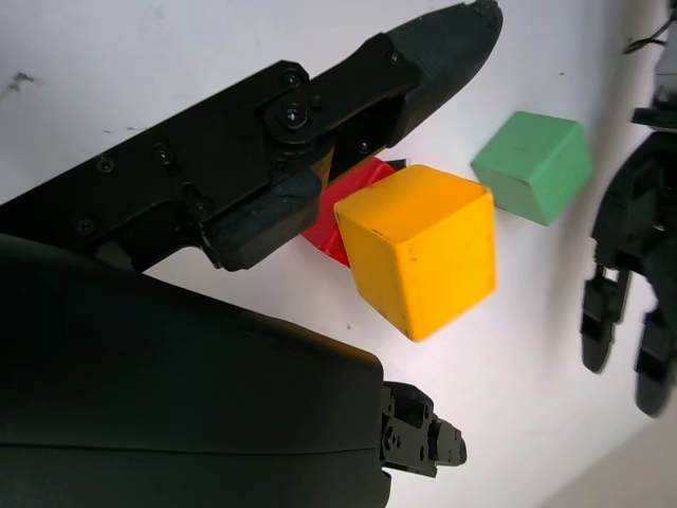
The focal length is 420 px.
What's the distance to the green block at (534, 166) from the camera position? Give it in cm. Close to 24.4 centimeters.
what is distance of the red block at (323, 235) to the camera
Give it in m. 0.189 meters.
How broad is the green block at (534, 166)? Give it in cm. It measures about 6.4 centimeters.
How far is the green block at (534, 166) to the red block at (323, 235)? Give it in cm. My estimate is 14.0 centimeters.
